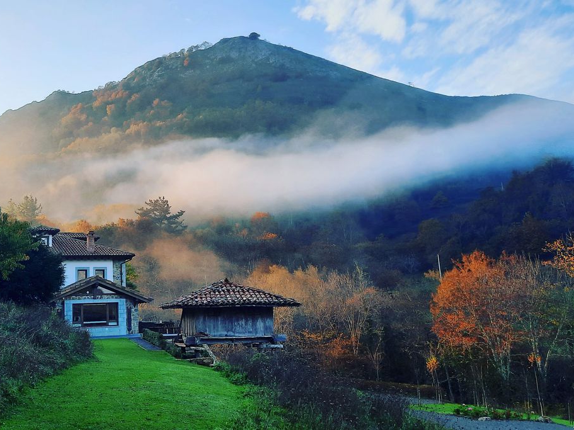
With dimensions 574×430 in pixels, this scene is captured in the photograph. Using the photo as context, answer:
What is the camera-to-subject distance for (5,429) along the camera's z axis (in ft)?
23.4

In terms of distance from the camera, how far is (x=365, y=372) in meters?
37.7

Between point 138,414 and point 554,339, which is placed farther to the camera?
point 554,339

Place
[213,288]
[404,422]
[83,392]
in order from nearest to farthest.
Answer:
[83,392] → [404,422] → [213,288]

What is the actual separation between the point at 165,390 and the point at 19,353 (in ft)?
10.5

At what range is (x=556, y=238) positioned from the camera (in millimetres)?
64573

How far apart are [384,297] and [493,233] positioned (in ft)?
125

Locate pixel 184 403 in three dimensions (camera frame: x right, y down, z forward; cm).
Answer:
(-204, 377, 983)

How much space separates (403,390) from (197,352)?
21.2 metres

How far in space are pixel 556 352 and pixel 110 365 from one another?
1100 inches

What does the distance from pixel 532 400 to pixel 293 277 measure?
1012 inches

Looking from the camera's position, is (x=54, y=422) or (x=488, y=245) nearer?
(x=54, y=422)

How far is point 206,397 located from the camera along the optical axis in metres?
10.7

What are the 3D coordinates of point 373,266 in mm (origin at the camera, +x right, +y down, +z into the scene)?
(12314, 7345, 70489)

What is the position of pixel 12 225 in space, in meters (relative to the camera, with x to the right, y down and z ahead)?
(-12.41, 0.49, 22.01)

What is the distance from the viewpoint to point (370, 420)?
14721 millimetres

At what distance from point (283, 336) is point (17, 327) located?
1004 centimetres

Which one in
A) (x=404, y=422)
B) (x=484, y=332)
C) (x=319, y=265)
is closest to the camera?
(x=404, y=422)

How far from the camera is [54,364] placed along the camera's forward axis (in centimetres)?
1157

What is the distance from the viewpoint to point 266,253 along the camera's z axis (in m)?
77.1

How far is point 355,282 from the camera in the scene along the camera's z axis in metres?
46.1

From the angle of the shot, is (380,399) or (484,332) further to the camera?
(484,332)

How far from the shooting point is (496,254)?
65.2 meters
